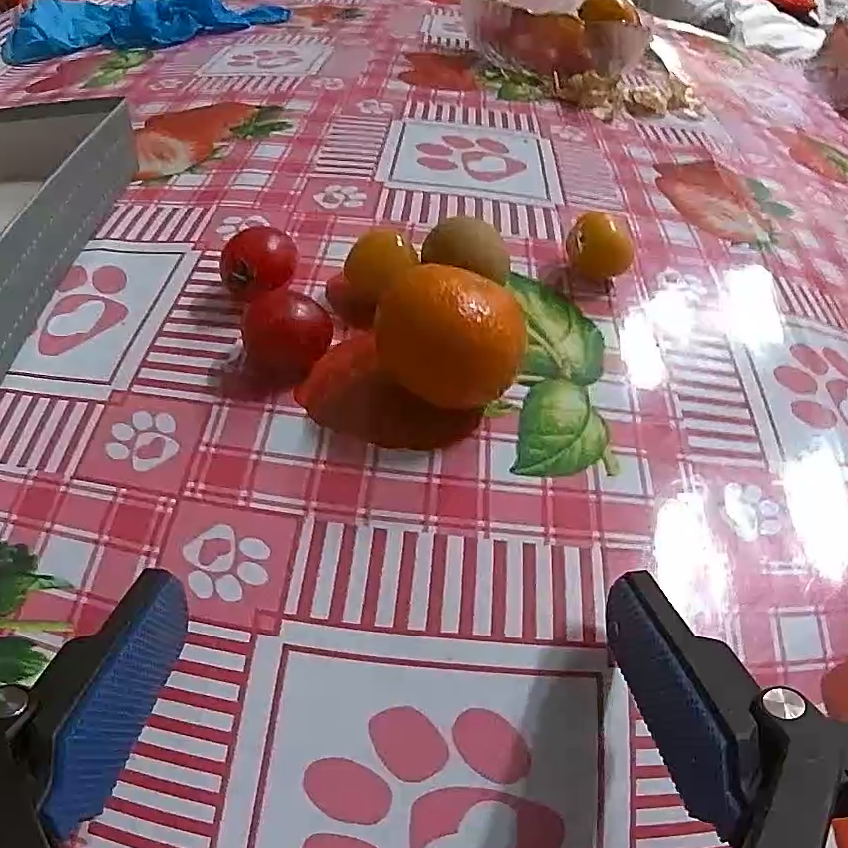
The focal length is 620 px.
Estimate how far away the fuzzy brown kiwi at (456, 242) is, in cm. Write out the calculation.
True size ~ 2.5 cm
Edges: (428, 234), (508, 257)
Size in the image = sqrt((508 - 428)**2 + (257 - 234)**2) = 83 px
Distance from the camera = focal length * true size / size in the image = 620 * 2.5 / 83 = 18.7 cm
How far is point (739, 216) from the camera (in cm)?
24.4
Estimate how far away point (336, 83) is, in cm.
30.7
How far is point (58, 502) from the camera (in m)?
0.133
